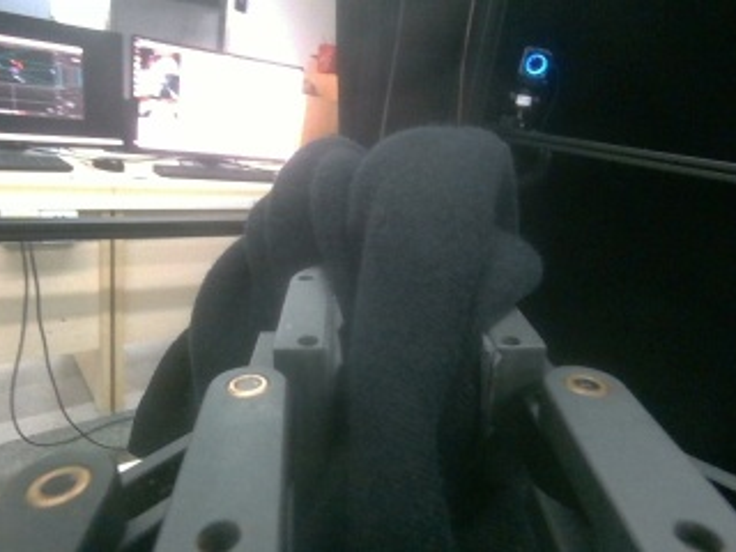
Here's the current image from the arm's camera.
depth check: the spot at pixel (451, 327) beyond the spot at pixel (81, 159)? True or false?
false
Is the spot at pixel (688, 194) set back farther from the camera than the bunched cloth at (417, 302)? True or false?
true
Can you tell how much farther the camera is from the spot at pixel (272, 70) than from the spot at pixel (633, 313)?
0.54 m
How much distance separates the camera from the spot at pixel (1, 132)?
1.39 m
Distance, the spot at pixel (1, 132) to the bunched cloth at (417, 302)?
1.75 m
Need depth of the spot at pixel (123, 228) from the camera.
0.99 m
Straight-line distance, the spot at pixel (688, 194) to the spot at pixel (81, 159)?
1.68 m
